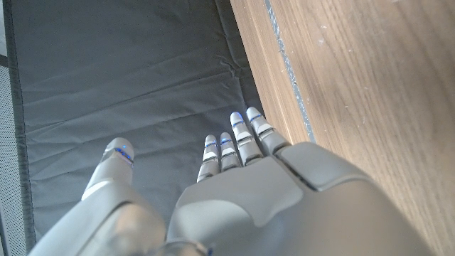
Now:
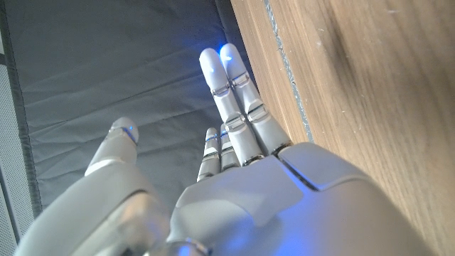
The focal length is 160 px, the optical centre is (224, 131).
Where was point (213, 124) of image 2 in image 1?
[213, 127]
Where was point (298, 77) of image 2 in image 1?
[299, 77]
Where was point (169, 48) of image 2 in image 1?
[171, 52]
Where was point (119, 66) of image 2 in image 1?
[121, 68]
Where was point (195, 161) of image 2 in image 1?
[194, 165]
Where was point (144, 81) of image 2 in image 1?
[145, 83]
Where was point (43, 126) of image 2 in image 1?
[40, 126]
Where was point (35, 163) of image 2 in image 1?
[30, 163]
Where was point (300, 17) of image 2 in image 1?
[302, 17]
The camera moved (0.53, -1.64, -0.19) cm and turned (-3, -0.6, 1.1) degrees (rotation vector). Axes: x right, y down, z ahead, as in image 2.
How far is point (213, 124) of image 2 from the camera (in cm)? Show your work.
Match in image 1: (213, 127)
Lens distortion: small
With the camera's turn undone = (213, 127) rotated by (3, 0.6, -1.1) degrees = (215, 119)
Parallax in y = 119 - 124 = -5 px, too small to triangulate
Depth ≈ 50.8 cm
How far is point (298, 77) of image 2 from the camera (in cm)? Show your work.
Match in image 1: (299, 77)
Lens distortion: small
With the camera's turn undone = (299, 77) rotated by (3, 0.6, -1.1) degrees = (301, 66)
Parallax in y = 66 - 77 = -11 px
Pixels from centre = 66 - 131 = -65 px
Depth = (focal length × move down - pixels from centre × move ahead) / parallax = (160 × (-1.64) - (-65) × (-0.19)) / (-11) = (-262.4 - 12.35) / (-11) = -274.75 / (-11) = 25.0 cm
